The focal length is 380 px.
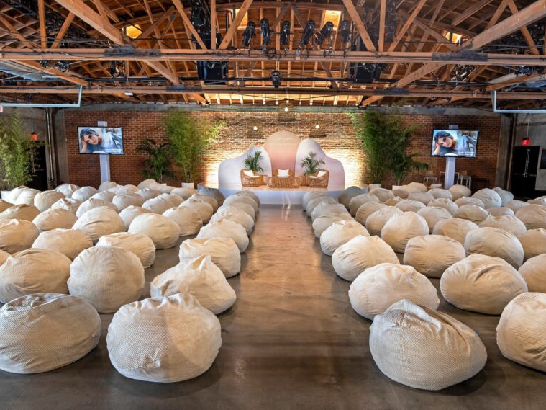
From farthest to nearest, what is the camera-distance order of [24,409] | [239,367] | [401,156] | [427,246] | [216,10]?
1. [401,156]
2. [216,10]
3. [427,246]
4. [239,367]
5. [24,409]

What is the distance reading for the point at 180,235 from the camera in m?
6.85

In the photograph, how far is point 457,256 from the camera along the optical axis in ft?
15.6

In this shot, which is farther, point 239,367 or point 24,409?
point 239,367

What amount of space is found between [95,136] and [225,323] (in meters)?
11.6

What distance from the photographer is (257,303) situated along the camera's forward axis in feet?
13.5

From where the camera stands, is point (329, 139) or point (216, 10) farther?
point (329, 139)

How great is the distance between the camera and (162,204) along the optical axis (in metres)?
7.72

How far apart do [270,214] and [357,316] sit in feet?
19.2

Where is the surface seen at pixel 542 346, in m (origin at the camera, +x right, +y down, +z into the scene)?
(1.93, 1.01, 2.75)

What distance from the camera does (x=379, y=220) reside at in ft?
22.4

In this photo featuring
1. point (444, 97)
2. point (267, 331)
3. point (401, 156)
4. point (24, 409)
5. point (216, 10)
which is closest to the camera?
point (24, 409)

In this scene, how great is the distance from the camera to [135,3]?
7.78 metres

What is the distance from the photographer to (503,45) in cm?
566

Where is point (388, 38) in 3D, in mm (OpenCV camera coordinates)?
(2179, -3126, 7210)

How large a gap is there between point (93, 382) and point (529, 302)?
3.30m

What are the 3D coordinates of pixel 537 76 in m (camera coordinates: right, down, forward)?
(5.08, -2.46, 7.37)

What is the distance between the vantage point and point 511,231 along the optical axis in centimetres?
563

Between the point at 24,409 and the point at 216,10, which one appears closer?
the point at 24,409

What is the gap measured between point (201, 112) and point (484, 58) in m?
9.69

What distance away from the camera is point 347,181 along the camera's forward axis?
13.8 metres

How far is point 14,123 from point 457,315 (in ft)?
38.3

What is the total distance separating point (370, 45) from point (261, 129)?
27.2 feet
